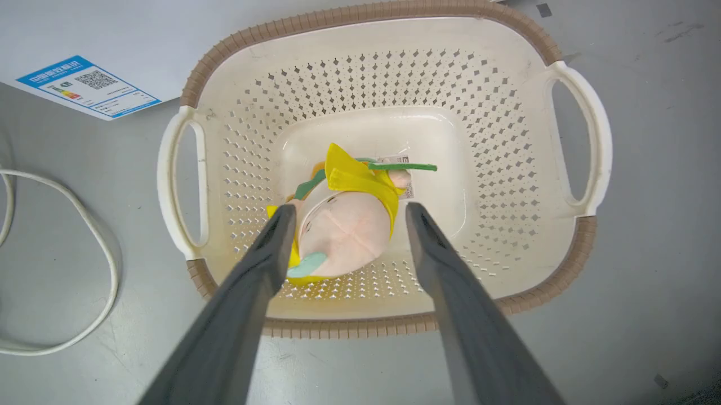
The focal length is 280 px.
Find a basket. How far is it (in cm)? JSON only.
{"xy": [414, 79], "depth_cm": 28.9}
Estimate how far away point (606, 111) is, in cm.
35.3
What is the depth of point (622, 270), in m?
0.330
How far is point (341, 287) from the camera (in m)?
0.247
